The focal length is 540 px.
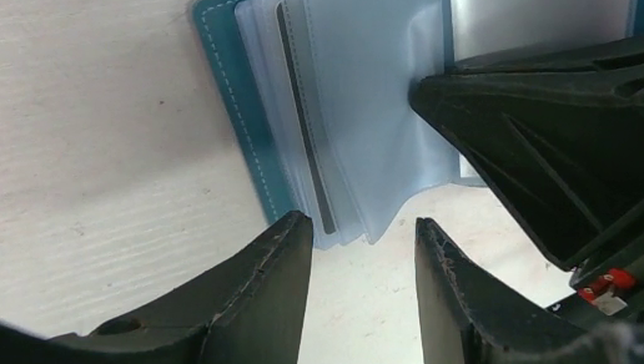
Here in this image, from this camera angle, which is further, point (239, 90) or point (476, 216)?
point (476, 216)

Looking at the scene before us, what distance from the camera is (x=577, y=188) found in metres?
0.156

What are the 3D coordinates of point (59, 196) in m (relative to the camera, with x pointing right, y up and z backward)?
(-0.078, -0.004, -0.170)

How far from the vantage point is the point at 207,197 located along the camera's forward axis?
19.1 cm

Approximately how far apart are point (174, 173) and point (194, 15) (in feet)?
0.170

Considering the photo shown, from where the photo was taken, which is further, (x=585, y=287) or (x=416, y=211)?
(x=416, y=211)

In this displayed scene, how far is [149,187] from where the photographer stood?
7.10 inches

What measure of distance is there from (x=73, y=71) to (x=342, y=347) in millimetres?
171

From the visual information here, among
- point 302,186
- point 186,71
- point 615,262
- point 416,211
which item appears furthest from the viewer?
point 416,211

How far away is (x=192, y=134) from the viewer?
17.8 centimetres

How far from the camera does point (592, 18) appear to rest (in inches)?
7.27

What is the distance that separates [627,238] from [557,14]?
0.087 m

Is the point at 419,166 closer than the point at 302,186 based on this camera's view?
No

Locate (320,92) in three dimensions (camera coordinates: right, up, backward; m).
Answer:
(0.000, 0.029, -0.177)

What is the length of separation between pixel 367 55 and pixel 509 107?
0.163ft

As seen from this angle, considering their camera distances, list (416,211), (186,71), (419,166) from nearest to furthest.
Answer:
1. (186,71)
2. (419,166)
3. (416,211)

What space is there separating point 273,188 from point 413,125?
57mm

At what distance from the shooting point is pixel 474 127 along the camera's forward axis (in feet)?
0.576

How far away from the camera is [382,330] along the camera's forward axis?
0.877 ft

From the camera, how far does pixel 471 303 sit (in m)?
0.083

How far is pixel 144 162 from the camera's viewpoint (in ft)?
0.576

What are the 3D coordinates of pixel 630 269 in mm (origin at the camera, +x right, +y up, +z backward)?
(88, -25, -146)

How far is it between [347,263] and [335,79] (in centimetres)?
9.1
